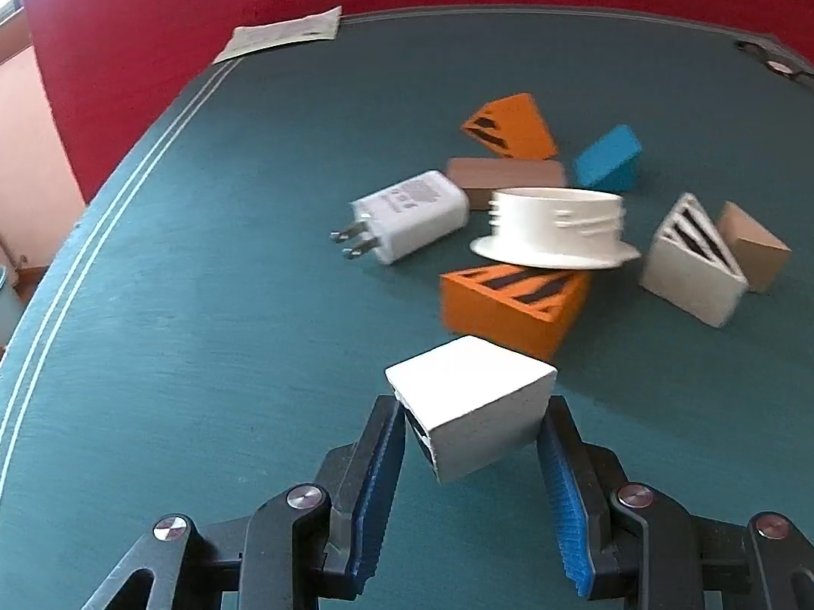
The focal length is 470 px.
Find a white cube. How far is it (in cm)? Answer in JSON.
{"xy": [474, 398], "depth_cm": 9.3}
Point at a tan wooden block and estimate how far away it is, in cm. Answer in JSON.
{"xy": [759, 252], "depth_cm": 17.5}
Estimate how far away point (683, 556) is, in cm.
6.0
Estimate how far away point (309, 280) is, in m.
0.199
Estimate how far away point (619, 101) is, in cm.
32.1
